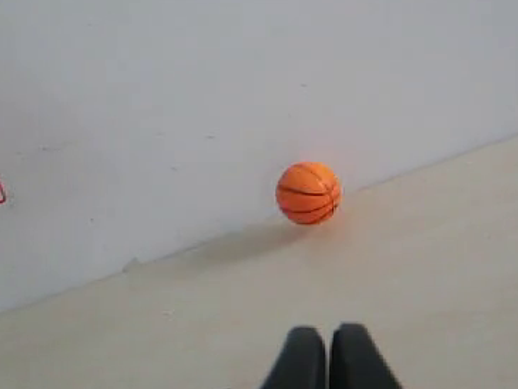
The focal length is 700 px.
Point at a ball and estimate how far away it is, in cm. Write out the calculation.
Position in the image: (310, 190)
Edge pixels: (277, 193), (341, 193)
Apparent size = 341 - 277 = 64 px
Actual size ≈ 6.1 cm
Depth = focal length * actual size / apparent size = 700 * 6.1 / 64 = 66.7 cm
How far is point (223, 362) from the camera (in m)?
0.531
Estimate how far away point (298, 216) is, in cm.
66.7
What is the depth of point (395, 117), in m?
0.682
